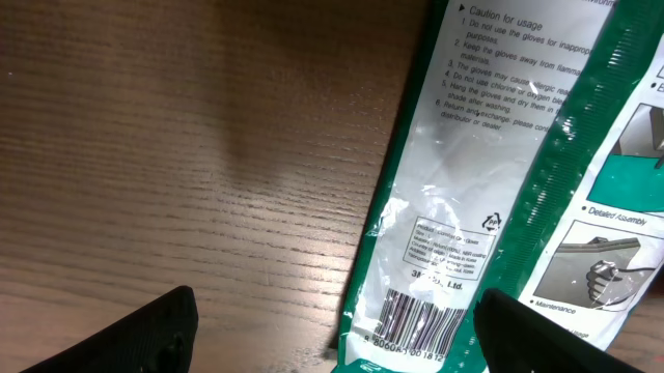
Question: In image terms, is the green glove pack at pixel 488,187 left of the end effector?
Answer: no

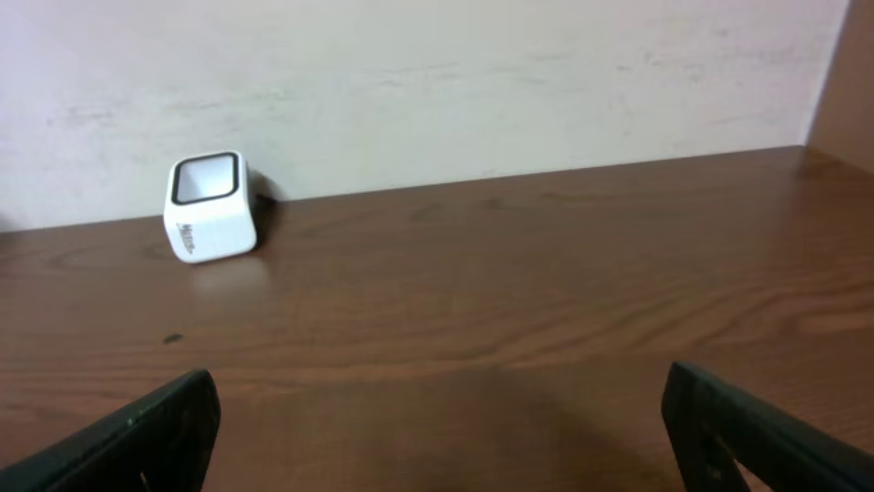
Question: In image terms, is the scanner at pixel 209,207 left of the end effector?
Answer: yes

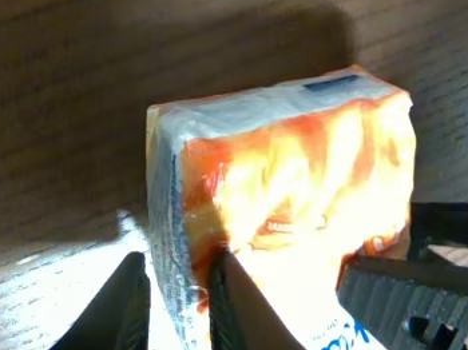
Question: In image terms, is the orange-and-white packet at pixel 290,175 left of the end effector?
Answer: no

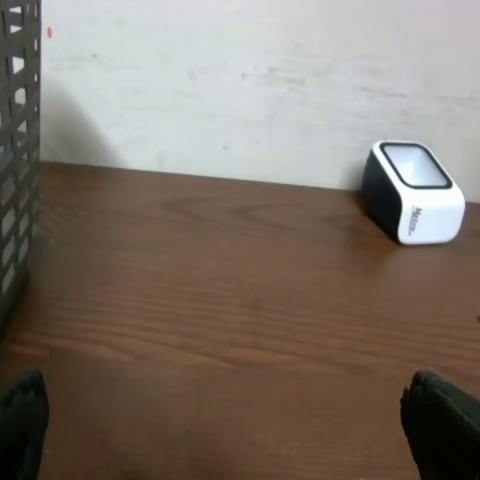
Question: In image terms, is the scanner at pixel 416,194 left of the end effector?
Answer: no

